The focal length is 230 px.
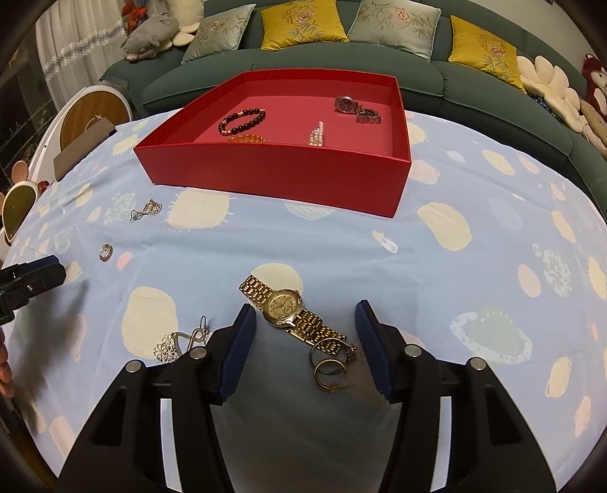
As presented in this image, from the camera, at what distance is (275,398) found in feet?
0.32

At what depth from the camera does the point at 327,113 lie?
26.6 cm

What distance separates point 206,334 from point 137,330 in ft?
0.18

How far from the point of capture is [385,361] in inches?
2.88

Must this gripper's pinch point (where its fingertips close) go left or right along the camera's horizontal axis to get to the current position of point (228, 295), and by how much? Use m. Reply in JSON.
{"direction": "left", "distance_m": 0.046}

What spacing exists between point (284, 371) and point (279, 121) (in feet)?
0.88

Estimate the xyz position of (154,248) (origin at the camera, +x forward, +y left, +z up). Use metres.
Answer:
(0.159, 0.119, -0.002)

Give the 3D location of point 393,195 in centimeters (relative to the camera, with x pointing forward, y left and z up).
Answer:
(14.1, -5.8, 3.2)

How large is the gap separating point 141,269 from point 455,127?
39.3 centimetres

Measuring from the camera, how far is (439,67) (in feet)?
1.93

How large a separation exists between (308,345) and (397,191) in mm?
106

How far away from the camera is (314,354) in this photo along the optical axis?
11.1cm

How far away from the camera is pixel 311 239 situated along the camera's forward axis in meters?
0.15

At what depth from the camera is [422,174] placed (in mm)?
185

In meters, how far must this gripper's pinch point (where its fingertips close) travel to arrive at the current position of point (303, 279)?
0.02

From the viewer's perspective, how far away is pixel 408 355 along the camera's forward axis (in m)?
0.07

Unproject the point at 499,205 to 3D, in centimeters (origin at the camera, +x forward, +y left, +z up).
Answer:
(16.1, -18.6, 3.9)

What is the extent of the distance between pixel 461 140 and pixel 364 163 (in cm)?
21.0

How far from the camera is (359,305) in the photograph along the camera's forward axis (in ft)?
0.38

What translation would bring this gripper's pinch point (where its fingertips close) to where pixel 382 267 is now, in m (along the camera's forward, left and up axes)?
(0.007, -0.047, 0.024)

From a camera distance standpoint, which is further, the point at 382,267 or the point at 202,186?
the point at 202,186

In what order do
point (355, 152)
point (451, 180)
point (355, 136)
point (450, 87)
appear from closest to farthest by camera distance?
point (355, 152)
point (451, 180)
point (355, 136)
point (450, 87)

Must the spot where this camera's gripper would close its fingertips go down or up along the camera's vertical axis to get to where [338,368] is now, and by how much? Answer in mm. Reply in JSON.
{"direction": "down", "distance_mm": 25}

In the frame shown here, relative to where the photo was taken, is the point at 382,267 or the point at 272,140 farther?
the point at 272,140

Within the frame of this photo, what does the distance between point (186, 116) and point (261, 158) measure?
0.17m

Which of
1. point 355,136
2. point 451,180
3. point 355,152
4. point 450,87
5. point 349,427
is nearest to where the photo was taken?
point 349,427

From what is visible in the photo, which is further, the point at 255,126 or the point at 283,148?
the point at 255,126
